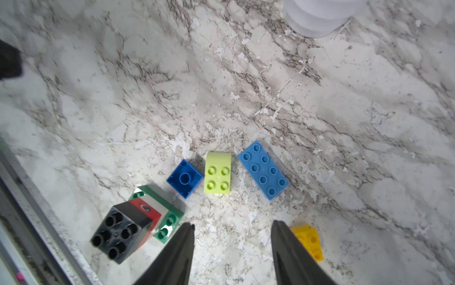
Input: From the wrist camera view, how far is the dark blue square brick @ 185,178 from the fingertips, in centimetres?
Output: 11.5cm from the fingertips.
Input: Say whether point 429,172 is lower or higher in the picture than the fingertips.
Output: Point 429,172 is higher in the picture.
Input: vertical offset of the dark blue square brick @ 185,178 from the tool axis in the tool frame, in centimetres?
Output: The gripper should go 3.7cm down.
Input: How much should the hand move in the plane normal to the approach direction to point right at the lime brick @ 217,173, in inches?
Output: To line the gripper up with the lime brick @ 217,173 in its own frame, it should move 0.6in to the left and 1.2in down.
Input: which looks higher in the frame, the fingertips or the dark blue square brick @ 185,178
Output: The dark blue square brick @ 185,178 is higher in the frame.
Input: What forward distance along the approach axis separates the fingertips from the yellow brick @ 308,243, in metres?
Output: 0.053m.
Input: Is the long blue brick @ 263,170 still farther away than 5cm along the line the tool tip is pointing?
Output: yes
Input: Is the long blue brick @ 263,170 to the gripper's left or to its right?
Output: Right, as far as I can tell.
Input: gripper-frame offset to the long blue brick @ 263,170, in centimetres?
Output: Move the gripper 4.1cm to the right, 2.8cm down and 9.7cm forward.
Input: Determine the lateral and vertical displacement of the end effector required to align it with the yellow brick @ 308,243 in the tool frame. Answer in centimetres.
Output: To center the yellow brick @ 308,243 on the tool axis, the gripper moves 9.1cm to the right and 9.1cm down.
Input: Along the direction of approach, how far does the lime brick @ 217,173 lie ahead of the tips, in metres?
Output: 0.094m in the pointing direction.
